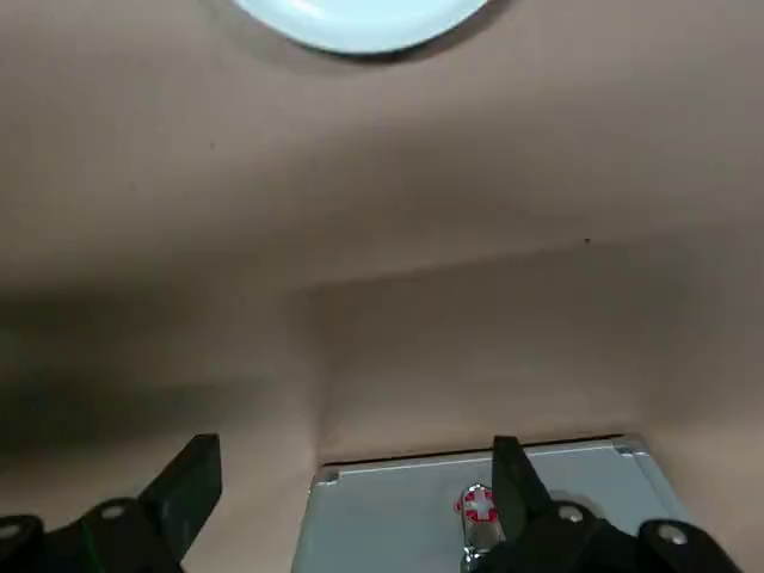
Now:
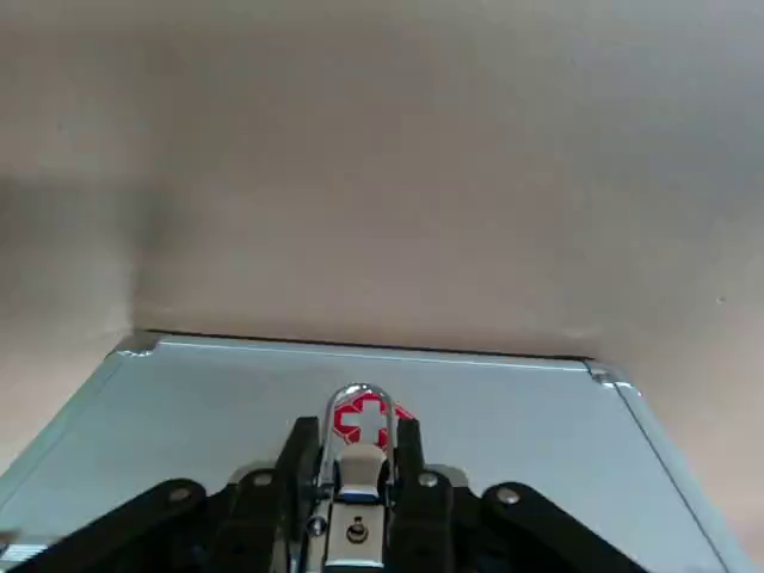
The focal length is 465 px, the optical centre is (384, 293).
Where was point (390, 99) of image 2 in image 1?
[454, 320]
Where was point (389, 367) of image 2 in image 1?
[483, 466]
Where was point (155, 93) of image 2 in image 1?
[324, 341]
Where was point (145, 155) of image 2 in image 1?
[319, 372]
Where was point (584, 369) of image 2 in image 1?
[610, 446]
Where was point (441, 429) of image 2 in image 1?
hidden
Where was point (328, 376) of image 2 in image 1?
[448, 480]
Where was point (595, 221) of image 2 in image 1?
[592, 356]
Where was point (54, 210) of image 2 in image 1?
[269, 408]
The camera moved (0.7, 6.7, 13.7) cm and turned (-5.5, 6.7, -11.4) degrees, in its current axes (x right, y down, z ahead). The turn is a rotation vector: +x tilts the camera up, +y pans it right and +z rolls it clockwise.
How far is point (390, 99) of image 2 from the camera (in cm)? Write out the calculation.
Same point in image 1: (454, 320)
Lens distortion: small
With the camera's turn undone = (454, 320) rotated by (5.5, -6.7, 11.4) degrees = (397, 283)
Disparity in y = 283 - 99 = 184 px
Pixels from centre = 283 - 293 = -10 px
Depth = (focal length × move down - pixels from centre × move ahead) / disparity = (465 × 6.7 - (-10) × 13.7) / 184 = (3115.5 - (-137)) / 184 = 3252.5 / 184 = 17.7 cm
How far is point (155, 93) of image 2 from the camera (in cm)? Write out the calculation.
Same point in image 1: (324, 341)
Lens distortion: small
With the camera's turn undone = (324, 341) rotated by (5.5, -6.7, 11.4) degrees = (264, 279)
Disparity in y = 279 - 93 = 186 px
Pixels from centre = 279 - 293 = -14 px
Depth = (focal length × move down - pixels from centre × move ahead) / disparity = (465 × 6.7 - (-14) × 13.7) / 186 = (3115.5 - (-191.8)) / 186 = 3307.3 / 186 = 17.8 cm
